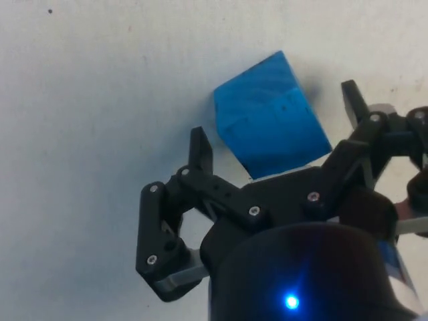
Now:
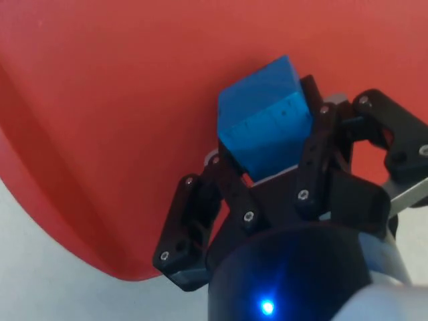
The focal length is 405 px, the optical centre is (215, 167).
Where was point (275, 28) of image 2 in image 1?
out of view
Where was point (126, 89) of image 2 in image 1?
out of view
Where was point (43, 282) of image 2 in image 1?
out of view
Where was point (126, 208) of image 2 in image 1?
out of view
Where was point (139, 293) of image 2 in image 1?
out of view
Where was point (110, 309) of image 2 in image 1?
out of view
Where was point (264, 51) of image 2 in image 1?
out of view
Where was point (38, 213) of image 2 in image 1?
out of view
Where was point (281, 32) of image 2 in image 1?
out of view
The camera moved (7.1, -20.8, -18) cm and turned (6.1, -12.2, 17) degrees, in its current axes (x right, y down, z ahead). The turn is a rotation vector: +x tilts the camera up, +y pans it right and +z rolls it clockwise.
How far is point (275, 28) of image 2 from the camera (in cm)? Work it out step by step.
Same point in image 1: out of view, so can't triangulate
Depth by eye ≈ 27.5 cm
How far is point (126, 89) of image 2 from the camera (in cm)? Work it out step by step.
Same point in image 1: out of view, so can't triangulate
Depth by eye ≈ 29.3 cm
